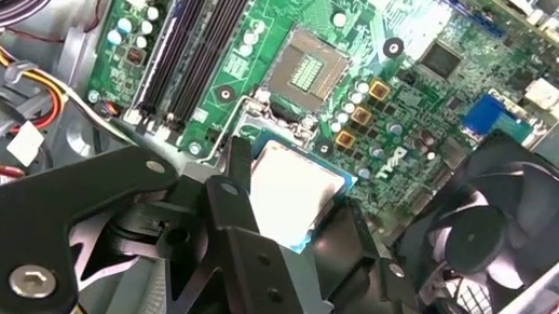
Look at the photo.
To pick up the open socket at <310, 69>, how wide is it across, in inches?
1.5 in.
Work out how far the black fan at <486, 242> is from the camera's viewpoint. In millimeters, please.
200 mm.
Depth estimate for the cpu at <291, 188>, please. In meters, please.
0.148 m.
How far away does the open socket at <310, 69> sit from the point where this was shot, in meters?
0.262 m.
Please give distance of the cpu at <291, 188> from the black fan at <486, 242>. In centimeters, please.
11.1 cm.
